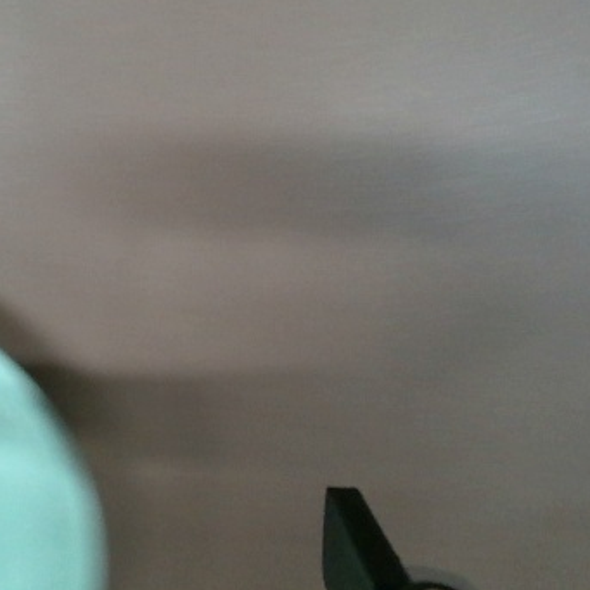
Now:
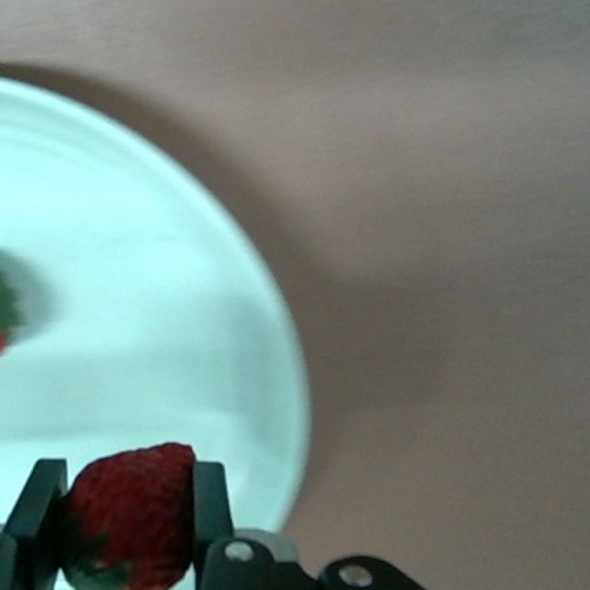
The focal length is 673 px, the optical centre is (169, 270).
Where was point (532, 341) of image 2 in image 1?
[283, 530]
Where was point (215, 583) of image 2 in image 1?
on the gripper
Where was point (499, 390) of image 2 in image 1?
[257, 568]
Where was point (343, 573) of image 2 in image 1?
on the gripper
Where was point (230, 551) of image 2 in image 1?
on the gripper
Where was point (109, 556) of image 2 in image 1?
out of view
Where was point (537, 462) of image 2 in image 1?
out of view
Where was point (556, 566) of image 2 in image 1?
out of view
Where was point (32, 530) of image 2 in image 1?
on the gripper
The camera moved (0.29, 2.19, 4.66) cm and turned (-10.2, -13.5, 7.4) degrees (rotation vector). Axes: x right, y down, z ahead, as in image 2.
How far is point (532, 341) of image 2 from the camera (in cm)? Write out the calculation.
In image 1: (283, 530)
Lens distortion: small
Corrected for the turn = (283, 530) rotated by (10.2, 13.5, -7.4) degrees = (472, 386)
Disparity in x = 472 - 532 = -60 px
Pixels from centre = 472 - 169 = 303 px
Depth = (focal length · move right - pixels from centre · move ahead) / disparity = (673 · 0.29 - 303 · 4.66) / (-60) = (195.17 - 1411.98) / (-60) = -1216.81 / (-60) = 20.3 cm
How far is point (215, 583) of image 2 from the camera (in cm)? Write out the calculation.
In image 1: it moves with the camera, so can't triangulate
Depth by eye ≈ 10.7 cm
